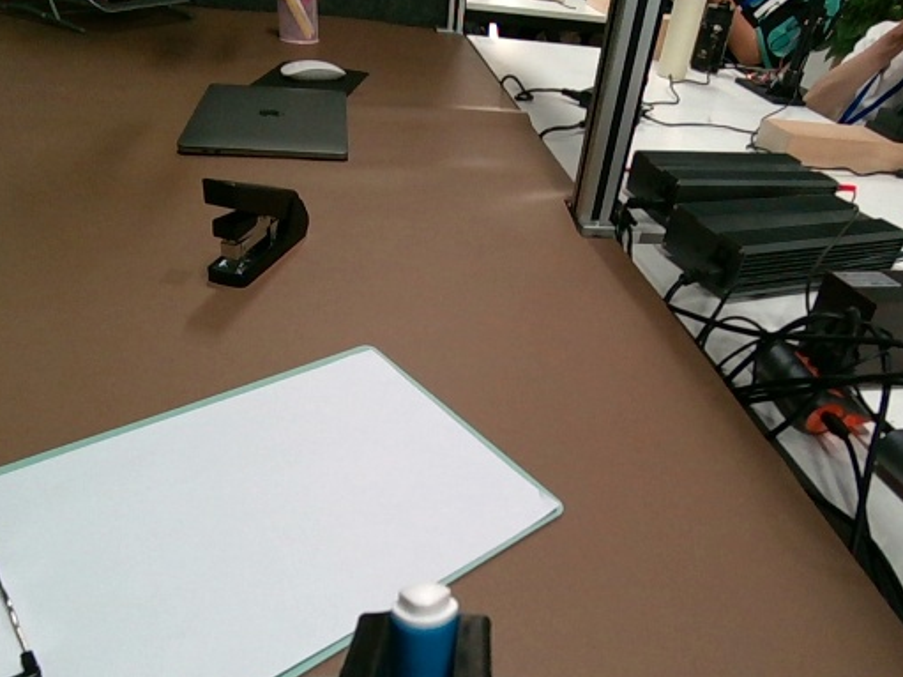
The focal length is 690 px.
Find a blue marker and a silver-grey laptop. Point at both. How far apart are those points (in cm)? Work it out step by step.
Blue marker: pixel (423, 619), depth ≈ 15.2 cm
Silver-grey laptop: pixel (262, 121), depth ≈ 95.6 cm
Gap across the image ≈ 53.6 cm
Depth gap = 95.6 - 15.2 = 80.4 cm
Distance = sqrt(gap across the image^2 + depth gap^2) = sqrt(53.6^2 + 80.4^2) = 96.6 cm
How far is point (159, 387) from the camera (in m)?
0.48
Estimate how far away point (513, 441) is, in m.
0.48
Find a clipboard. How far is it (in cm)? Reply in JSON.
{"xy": [191, 554], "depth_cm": 36.9}
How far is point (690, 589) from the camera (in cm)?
39.0
